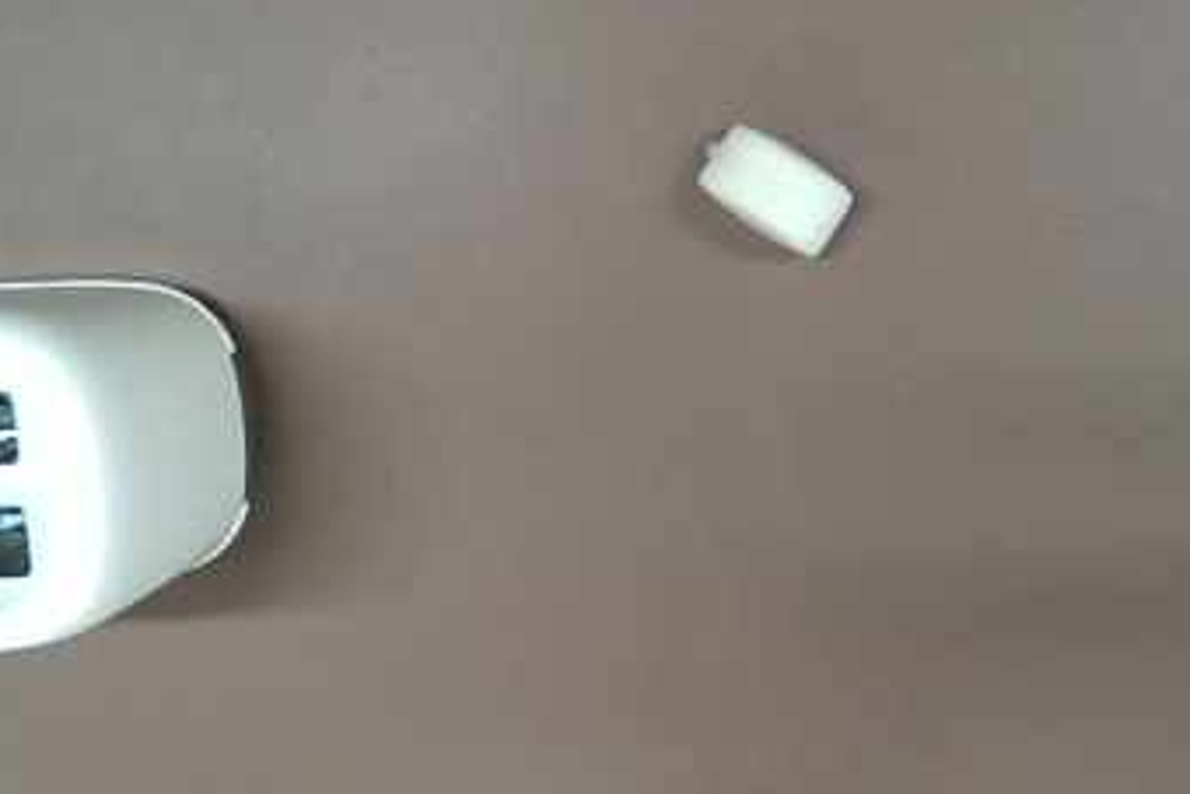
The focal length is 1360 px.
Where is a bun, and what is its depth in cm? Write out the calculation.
Location: (778, 187)
Edge pixels: (708, 148), (839, 230)
Apparent size = sqrt((839 - 708)**2 + (230 - 148)**2) = 155 px
Real size ~ 6.7 cm
Depth = focal length * real size / apparent size = 1360 * 6.7 / 155 = 58.8 cm
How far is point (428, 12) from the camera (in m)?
0.612
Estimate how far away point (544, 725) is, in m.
0.655
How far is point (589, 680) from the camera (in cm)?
65.1
